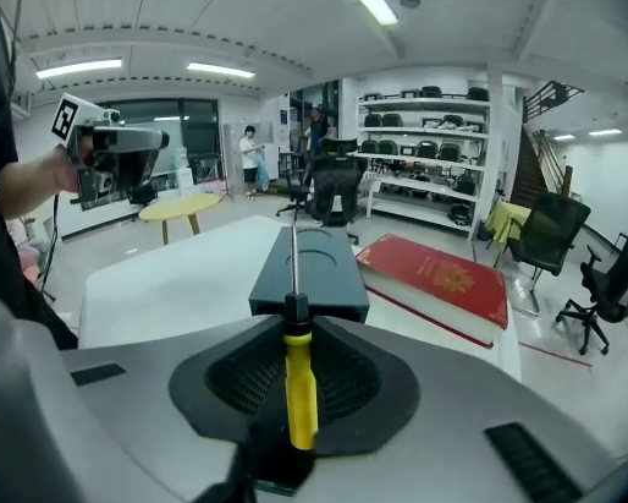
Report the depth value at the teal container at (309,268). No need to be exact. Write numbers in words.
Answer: twenty-seven centimetres
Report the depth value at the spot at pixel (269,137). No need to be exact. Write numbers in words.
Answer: four hundred ninety-three centimetres
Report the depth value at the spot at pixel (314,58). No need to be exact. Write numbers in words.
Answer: two hundred thirty-nine centimetres
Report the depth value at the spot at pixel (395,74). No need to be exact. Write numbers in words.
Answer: five hundred eleven centimetres
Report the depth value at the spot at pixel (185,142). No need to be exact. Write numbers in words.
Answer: three hundred sixty-five centimetres
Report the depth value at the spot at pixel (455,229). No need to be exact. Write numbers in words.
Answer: two hundred sixty-two centimetres
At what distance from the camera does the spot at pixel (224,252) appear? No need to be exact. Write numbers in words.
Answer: forty-five centimetres
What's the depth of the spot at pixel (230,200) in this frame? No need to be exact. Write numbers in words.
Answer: three hundred ninety-three centimetres
